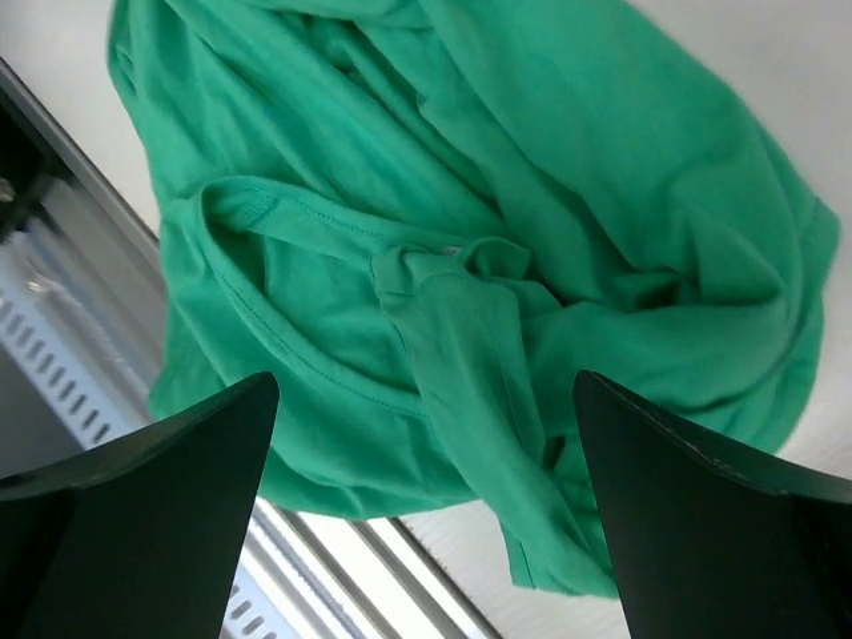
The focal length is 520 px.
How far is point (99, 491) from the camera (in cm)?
7.3
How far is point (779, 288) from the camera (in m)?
0.164
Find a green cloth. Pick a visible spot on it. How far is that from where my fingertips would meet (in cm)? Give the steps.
Where the fingertips would meet: pixel (422, 387), depth ≈ 14.9 cm
Green cloth: pixel (439, 207), depth ≈ 21.4 cm
Forward = object depth − fingertip depth = 21.4 − 14.9 = 6.5 cm
Right of the fingertips ≈ 0.6 cm
Down from the fingertips ≈ -6.7 cm
Straight-line distance = √(forward² + right² + down²) = √(6.5² + 0.6² + (-6.7)²) = 9.4 cm
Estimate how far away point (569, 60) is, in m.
0.187
